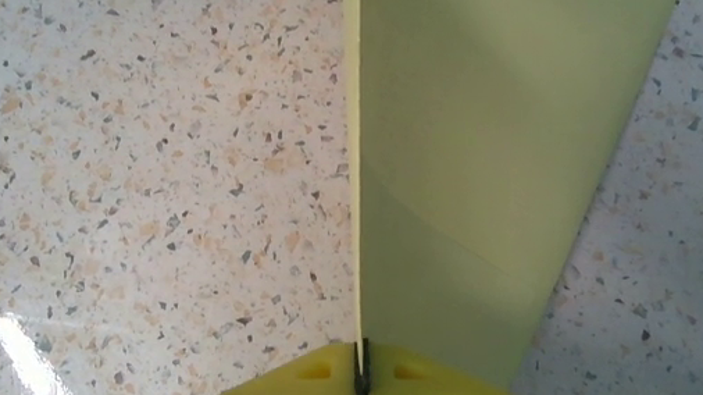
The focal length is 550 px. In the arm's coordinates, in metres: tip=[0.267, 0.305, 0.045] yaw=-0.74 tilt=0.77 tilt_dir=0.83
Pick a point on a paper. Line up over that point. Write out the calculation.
Paper: pixel (493, 98)
Going straight down, the gripper lands at: (363, 367)
Error right in the image ≈ 0.034 m
Error up in the image ≈ 0.066 m
Image right, in the arm's axes = (cos(yaw), sin(yaw)) = (cos(-0.74), sin(-0.74)) = (0.738, -0.674)
Image up, in the arm's axes = (-sin(yaw), cos(yaw)) = (0.674, 0.738)
Move = error right × image right + error up × image up = 0.034 × (0.738, -0.674) + 0.066 × (0.674, 0.738) = (0.070, 0.026) m
Target = tip + move = (0.267, 0.305) + (0.070, 0.026) = (0.337, 0.331) m
Distance to move = √(0.070² + 0.026²) = 0.075 m
Lined up already (within 0.02 m)? 0.075 ≥ 0.02, so no
